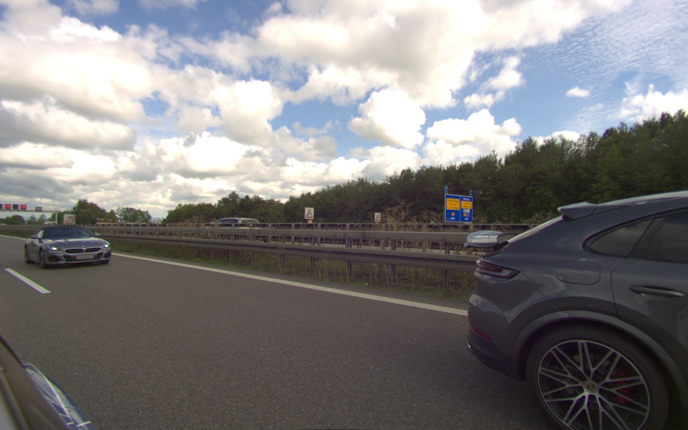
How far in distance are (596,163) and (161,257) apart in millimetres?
64265

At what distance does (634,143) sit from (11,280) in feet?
224

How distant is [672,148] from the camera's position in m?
45.7

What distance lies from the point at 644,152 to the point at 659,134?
1138 centimetres

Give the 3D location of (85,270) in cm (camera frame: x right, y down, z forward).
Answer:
(-759, 166, 1074)

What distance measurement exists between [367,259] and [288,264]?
132 inches

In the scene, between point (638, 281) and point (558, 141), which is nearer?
point (638, 281)

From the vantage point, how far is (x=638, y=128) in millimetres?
51064

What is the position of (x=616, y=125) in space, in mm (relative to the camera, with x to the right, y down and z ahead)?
(48269, -14845, 62077)

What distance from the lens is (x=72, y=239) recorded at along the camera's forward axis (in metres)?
13.8

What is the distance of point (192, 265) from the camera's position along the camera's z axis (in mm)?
11616

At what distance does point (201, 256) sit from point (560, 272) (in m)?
13.9

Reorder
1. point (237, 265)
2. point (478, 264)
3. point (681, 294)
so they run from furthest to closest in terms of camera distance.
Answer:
point (237, 265) > point (478, 264) > point (681, 294)

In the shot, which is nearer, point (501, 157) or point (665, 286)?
point (665, 286)

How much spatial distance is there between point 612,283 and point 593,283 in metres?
0.11

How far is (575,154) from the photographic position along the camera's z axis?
5526 centimetres

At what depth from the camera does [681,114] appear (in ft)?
178

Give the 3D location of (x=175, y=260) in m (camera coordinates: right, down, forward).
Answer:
(-6.06, 1.70, 13.27)

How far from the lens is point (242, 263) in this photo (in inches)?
475

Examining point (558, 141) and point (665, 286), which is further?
point (558, 141)

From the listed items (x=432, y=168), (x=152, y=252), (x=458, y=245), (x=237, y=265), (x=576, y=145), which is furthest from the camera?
(x=432, y=168)

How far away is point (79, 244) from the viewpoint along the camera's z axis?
13796 mm

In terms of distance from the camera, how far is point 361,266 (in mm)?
10404
